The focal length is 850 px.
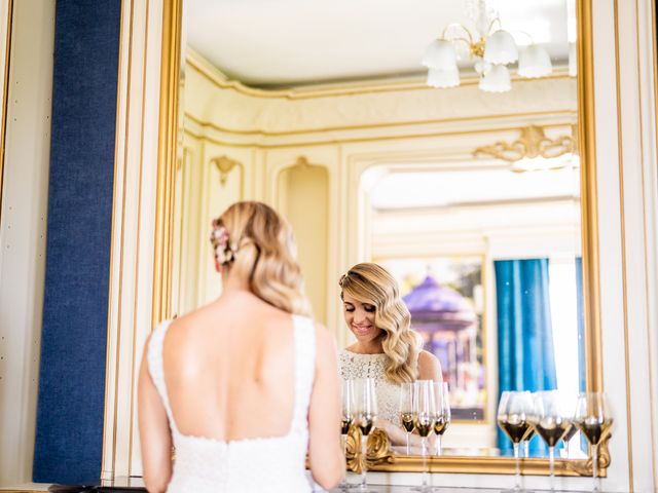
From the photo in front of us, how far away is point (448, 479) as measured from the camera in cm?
263

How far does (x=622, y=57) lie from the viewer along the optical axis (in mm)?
2691

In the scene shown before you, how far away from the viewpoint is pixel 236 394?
6.53 feet

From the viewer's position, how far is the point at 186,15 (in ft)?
10.2

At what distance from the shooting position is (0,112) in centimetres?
301

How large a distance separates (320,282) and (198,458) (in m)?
1.01

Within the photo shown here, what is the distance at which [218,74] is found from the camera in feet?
10.4

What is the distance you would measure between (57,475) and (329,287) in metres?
1.16

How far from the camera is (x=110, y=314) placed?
9.77ft

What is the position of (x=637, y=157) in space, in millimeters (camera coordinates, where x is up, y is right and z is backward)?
(276, 960, -2637)

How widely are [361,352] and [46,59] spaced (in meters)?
1.64

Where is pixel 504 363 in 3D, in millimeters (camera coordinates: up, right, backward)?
(-370, 555, -2688)

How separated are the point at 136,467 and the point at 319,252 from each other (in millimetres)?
968

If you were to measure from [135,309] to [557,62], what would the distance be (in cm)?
166

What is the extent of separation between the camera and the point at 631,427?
99.6 inches

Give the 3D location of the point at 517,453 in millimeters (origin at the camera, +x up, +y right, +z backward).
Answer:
(-605, 551, -2477)

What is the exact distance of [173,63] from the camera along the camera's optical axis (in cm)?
305

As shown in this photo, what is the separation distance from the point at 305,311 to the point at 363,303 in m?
0.80
